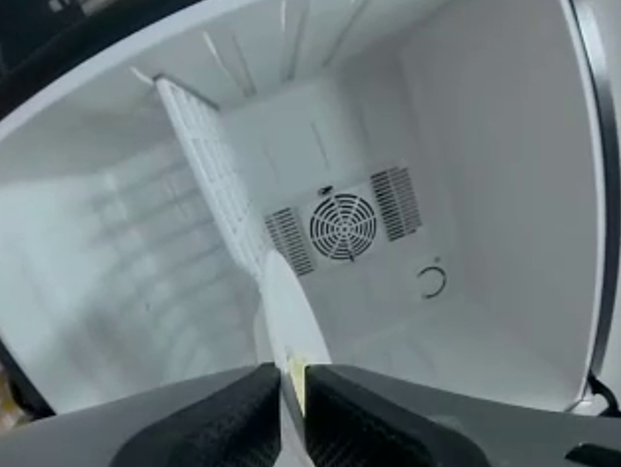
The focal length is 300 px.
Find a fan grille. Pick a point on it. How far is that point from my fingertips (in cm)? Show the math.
Where the fingertips would meet: pixel (309, 360), depth ≈ 11.0 cm
Fan grille: pixel (341, 228), depth ≈ 34.5 cm
Forward = object depth - fingertip depth = 34.5 - 11.0 = 23.5 cm
Right of the fingertips ≈ 5.3 cm
Down from the fingertips ≈ -4.7 cm
Straight-line distance = √(forward² + right² + down²) = √(23.5² + 5.3² + (-4.7)²) = 24.5 cm
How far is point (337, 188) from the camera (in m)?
0.340
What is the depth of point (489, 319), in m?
0.308
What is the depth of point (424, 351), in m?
0.335
